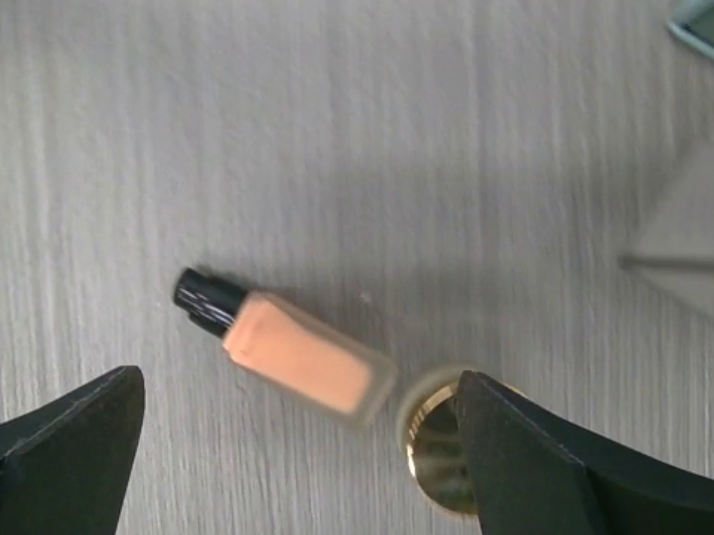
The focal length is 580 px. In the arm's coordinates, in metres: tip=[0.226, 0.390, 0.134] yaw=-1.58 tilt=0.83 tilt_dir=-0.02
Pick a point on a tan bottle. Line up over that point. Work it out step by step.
Tan bottle: at (272, 338)
Spot straight below the gripper: (297, 351)
Gap right in the picture: about -0.010 m
Gap up in the picture: about 0.006 m
Picture right, in the arm's axes = (cos(yaw), sin(yaw)) = (cos(-1.58), sin(-1.58)) = (-0.009, -1.000)
Picture up, in the arm's axes = (-sin(yaw), cos(yaw)) = (1.000, -0.009)
Move = gap right * picture right + gap up * picture up = -0.010 * (-0.009, -1.000) + 0.006 * (1.000, -0.009) = (0.006, 0.010) m
Goal = tip + move = (0.226, 0.390) + (0.006, 0.010) = (0.232, 0.400) m
Distance to move = sqrt(0.006^2 + 0.010^2) = 0.012 m
Lined up to begin with (within 0.02 m)? 0.012 < 0.02, so yes
